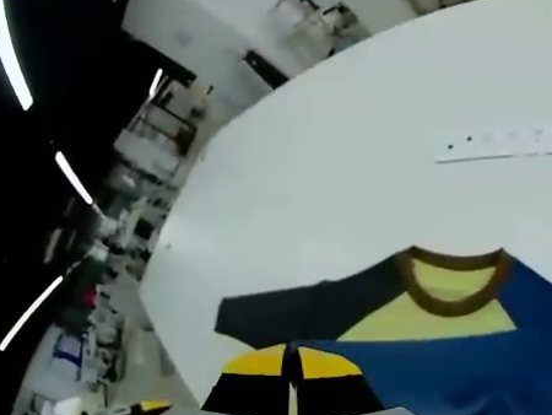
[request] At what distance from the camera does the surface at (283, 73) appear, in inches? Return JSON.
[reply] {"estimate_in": 98.8}
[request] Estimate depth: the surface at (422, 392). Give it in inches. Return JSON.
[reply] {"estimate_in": 7.4}
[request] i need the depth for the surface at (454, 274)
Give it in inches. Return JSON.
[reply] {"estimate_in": 9.3}
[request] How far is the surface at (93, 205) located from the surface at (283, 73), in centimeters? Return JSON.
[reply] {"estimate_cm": 490.2}
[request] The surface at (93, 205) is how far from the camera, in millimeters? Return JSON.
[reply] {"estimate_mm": 4802}
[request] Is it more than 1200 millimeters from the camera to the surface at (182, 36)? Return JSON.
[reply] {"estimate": true}
